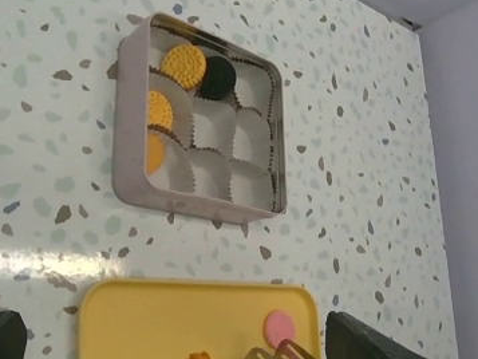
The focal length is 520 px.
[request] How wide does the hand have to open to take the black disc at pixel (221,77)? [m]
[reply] 0.034 m.
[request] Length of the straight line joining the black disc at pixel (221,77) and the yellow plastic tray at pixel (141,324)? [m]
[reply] 0.271 m.
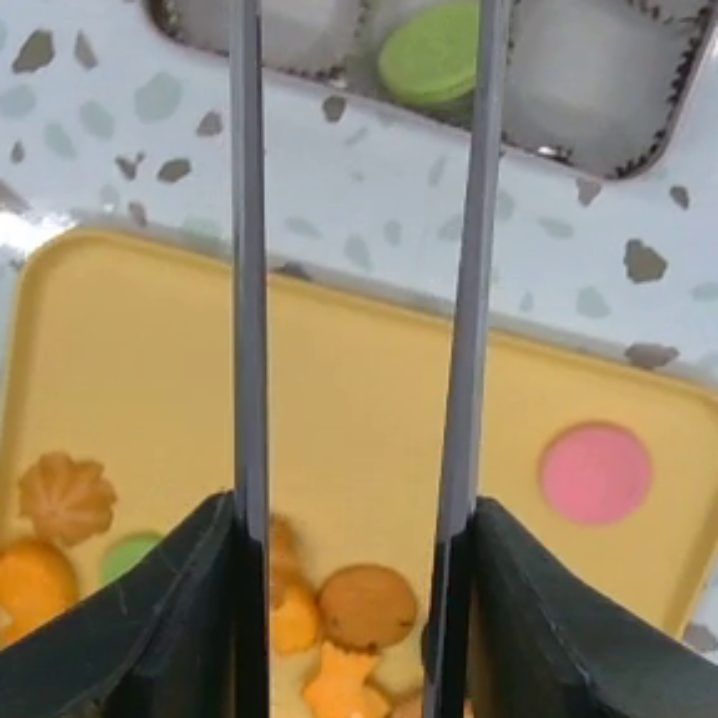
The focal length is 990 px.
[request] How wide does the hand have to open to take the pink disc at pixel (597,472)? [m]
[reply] 0.046 m.
